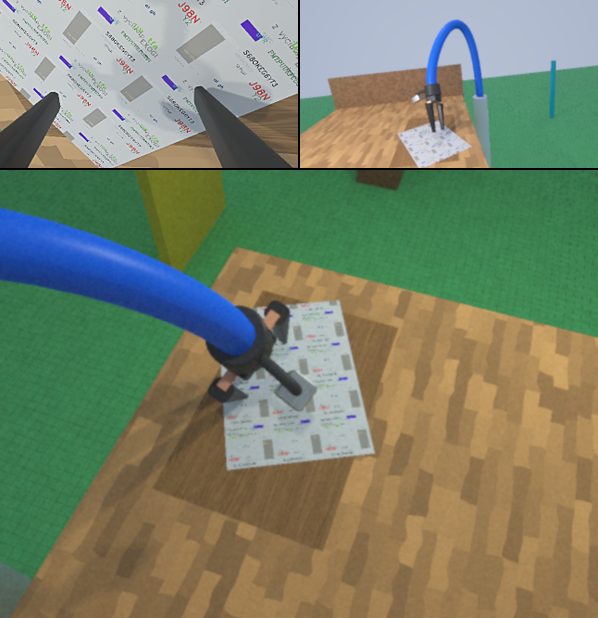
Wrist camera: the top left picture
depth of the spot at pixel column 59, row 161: 32.1 centimeters
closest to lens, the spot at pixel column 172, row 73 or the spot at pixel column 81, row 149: The spot at pixel column 172, row 73
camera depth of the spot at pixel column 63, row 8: 17.1 centimeters
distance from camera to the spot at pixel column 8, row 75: 25.2 centimeters
